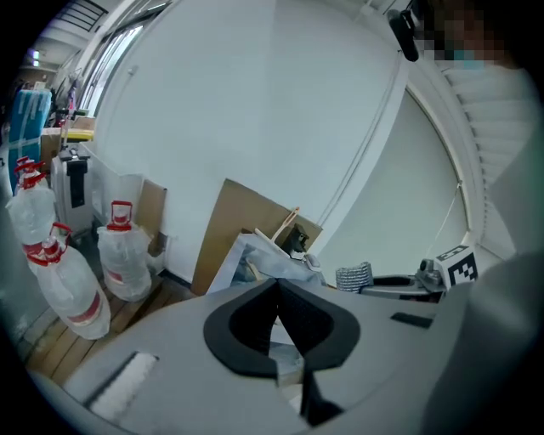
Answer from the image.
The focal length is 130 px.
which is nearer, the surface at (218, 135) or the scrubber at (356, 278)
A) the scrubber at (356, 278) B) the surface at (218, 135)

A

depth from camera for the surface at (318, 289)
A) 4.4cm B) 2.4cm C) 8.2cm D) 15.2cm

C

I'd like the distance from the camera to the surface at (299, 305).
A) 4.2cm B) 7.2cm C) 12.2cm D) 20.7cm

B

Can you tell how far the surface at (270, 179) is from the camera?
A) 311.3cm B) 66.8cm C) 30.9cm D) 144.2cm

B

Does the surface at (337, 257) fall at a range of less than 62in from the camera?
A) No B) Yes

B

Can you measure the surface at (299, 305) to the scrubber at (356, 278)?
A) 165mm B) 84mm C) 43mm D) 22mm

A

